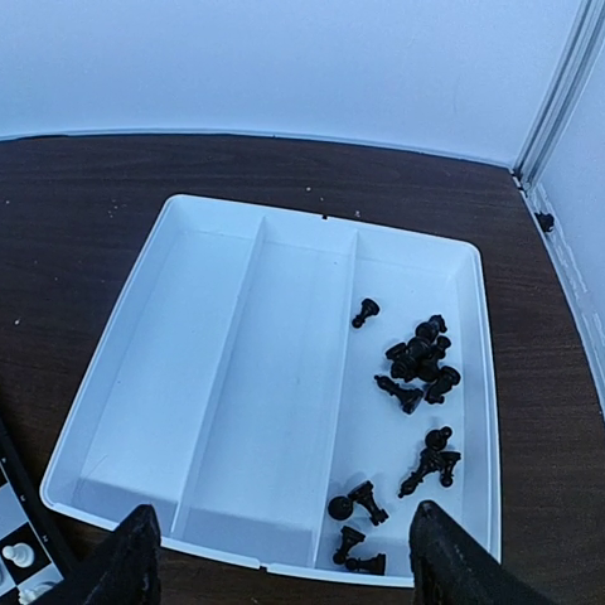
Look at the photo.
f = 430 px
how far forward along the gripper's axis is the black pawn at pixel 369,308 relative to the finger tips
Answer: Estimated 0.236 metres.
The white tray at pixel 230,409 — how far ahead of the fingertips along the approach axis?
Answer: I'd say 0.169 metres.
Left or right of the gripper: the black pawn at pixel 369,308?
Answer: Right, that's it.
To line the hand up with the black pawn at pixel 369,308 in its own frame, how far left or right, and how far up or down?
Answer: You'd move 0.068 metres right and 0.051 metres down.
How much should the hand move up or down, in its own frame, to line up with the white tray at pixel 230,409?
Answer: Move 0.096 metres down.
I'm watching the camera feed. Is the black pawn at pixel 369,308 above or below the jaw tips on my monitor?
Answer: The black pawn at pixel 369,308 appears above the jaw tips in the image.
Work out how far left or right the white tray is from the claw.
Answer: Looks like 0.036 metres left.
